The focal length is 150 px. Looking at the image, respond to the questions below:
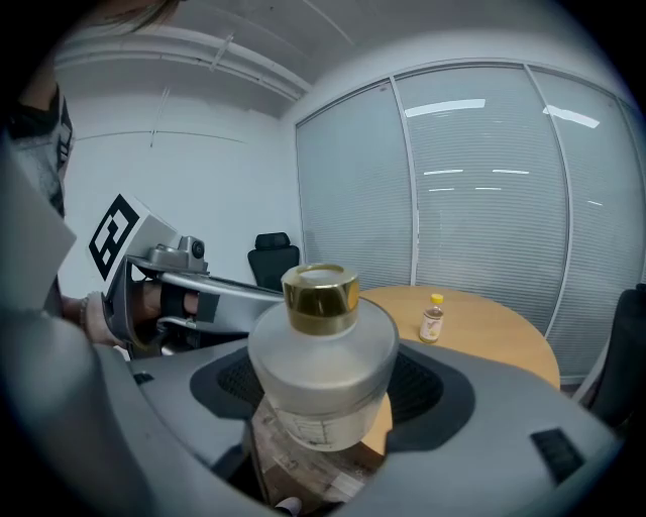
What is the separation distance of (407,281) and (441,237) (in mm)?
390

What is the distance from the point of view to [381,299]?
0.823m

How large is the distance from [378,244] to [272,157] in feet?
4.862

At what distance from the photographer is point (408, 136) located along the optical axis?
0.804 meters

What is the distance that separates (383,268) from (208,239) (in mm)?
1507

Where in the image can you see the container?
(322, 364)

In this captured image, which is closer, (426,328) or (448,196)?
(426,328)

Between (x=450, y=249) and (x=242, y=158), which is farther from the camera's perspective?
(x=242, y=158)

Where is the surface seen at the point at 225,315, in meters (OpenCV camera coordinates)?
(-0.063, 0.034, 0.083)

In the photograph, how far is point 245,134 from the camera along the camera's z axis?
1208mm

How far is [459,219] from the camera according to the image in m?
0.746

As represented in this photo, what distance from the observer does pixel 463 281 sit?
0.782m

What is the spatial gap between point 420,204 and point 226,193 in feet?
5.284

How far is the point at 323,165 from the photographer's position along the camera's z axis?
128.2 centimetres

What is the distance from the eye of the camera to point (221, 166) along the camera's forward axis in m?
1.125

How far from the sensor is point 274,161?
1.477 metres

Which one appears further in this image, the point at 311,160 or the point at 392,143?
the point at 311,160

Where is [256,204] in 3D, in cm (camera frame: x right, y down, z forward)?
(-69.5, -58.5, 142.1)
